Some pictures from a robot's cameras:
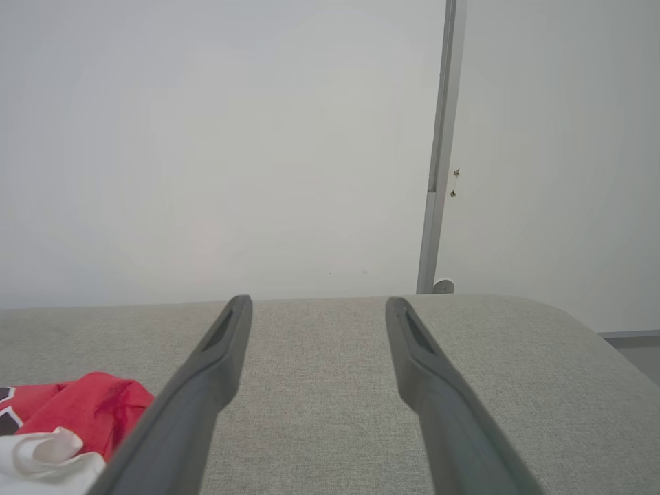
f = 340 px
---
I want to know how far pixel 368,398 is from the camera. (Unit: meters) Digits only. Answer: 0.285
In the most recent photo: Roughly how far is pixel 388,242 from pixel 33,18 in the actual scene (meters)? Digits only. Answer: 0.619
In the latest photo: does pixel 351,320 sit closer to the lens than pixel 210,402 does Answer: Nope
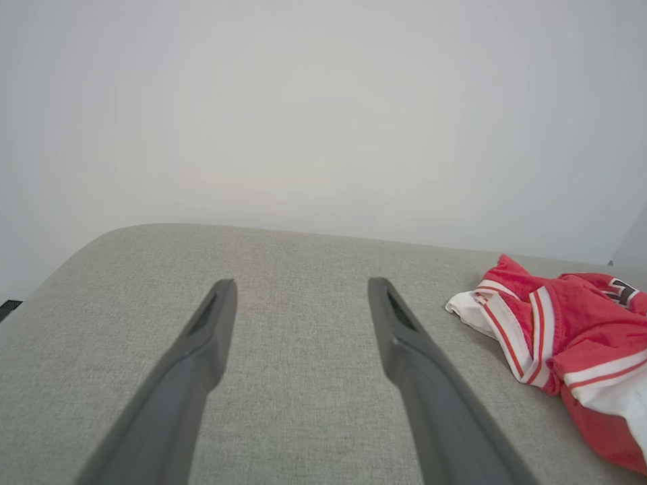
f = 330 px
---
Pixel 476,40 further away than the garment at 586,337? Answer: Yep
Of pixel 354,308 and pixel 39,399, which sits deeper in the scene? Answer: pixel 354,308
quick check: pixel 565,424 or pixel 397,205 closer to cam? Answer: pixel 565,424
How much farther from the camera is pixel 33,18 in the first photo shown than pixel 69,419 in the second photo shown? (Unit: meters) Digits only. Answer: 0.211
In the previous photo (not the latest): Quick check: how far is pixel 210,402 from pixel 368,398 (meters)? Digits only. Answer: 0.232
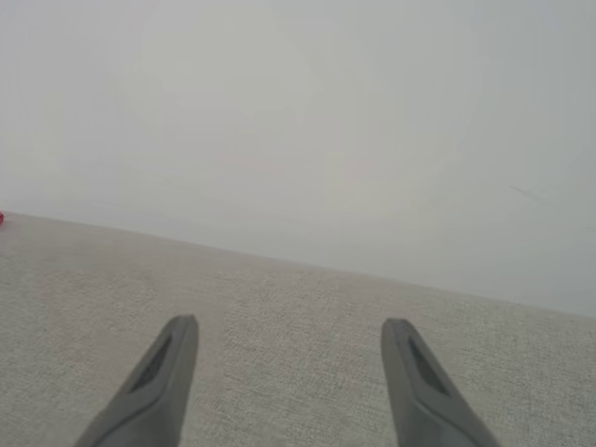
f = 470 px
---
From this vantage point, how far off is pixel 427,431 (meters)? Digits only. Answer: 0.080
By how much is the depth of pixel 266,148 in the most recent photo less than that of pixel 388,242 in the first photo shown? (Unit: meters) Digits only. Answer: 0.109
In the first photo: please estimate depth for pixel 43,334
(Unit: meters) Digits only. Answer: 0.371
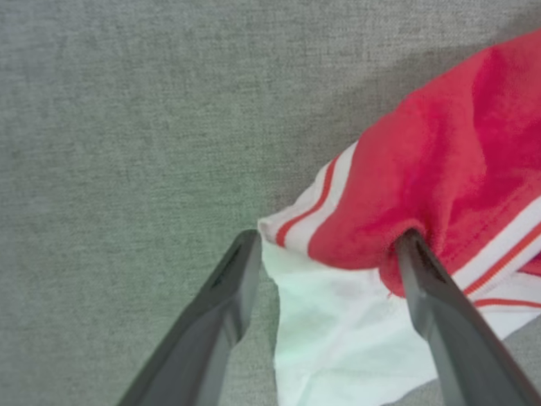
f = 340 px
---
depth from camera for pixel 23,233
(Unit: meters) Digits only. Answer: 0.131
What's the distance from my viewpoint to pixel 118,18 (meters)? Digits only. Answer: 0.109
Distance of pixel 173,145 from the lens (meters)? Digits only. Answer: 0.116
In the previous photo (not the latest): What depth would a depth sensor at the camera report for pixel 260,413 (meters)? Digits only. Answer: 0.221
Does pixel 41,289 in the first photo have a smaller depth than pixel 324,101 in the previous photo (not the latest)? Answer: Nope
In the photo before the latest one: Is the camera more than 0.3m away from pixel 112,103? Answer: Yep
